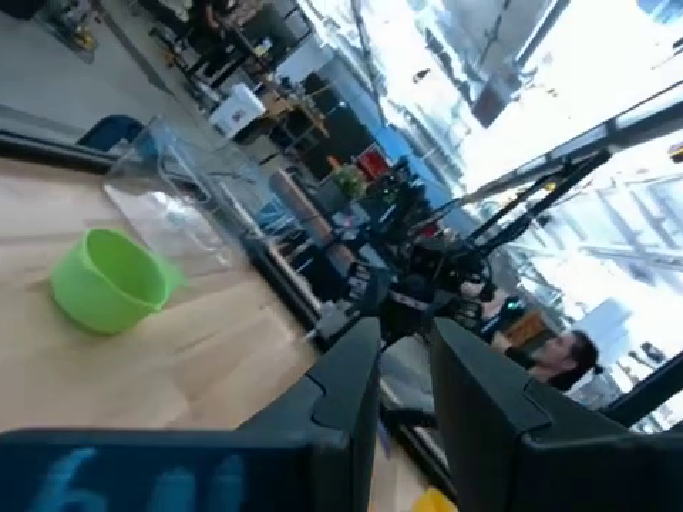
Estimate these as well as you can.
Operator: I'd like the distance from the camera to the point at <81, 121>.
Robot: Approximately 112.1 inches.
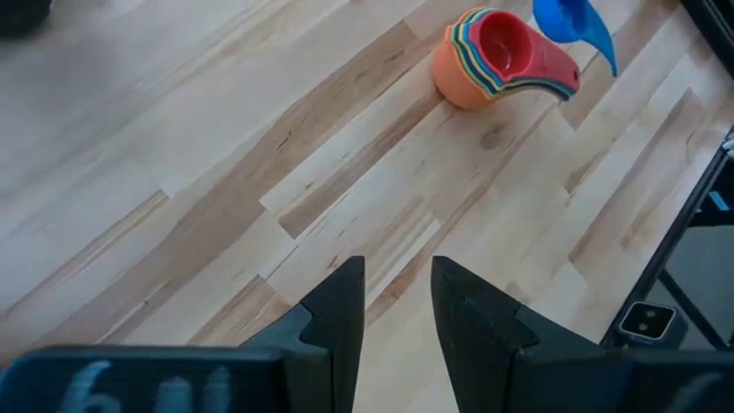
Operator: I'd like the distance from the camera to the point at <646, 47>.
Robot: Approximately 19.5 inches.
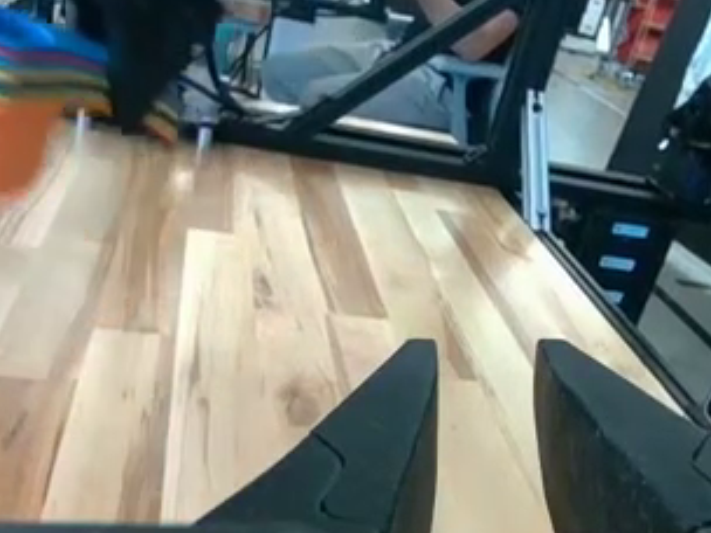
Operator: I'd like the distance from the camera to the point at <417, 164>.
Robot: Approximately 31.4 inches.
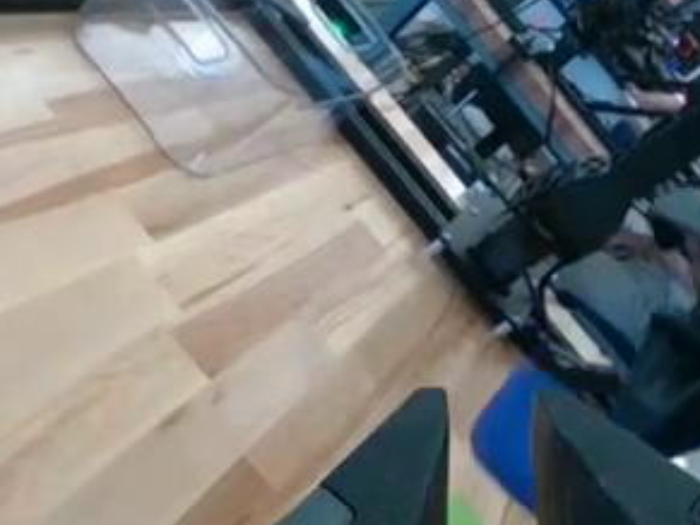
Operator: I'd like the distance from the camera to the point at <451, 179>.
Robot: Approximately 37.2 inches.
